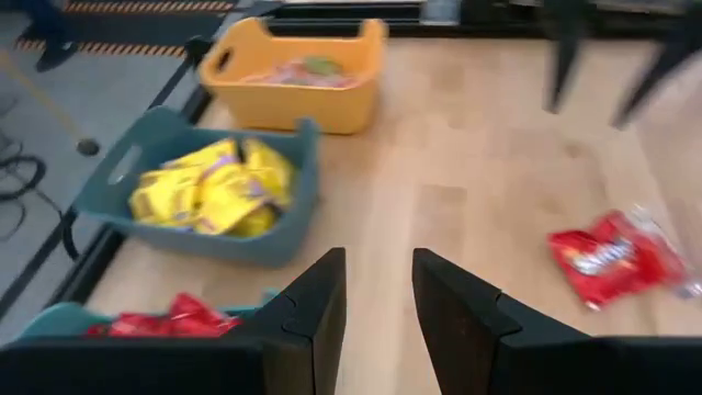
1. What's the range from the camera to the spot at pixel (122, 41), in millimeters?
Around 2318 millimeters.
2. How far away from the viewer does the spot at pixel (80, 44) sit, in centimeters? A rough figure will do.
It's 236 centimeters away.
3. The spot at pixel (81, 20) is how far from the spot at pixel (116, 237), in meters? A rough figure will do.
Estimated: 3.12 meters.
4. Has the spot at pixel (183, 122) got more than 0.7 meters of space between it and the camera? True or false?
False.
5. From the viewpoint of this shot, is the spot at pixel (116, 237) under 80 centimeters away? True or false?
True.
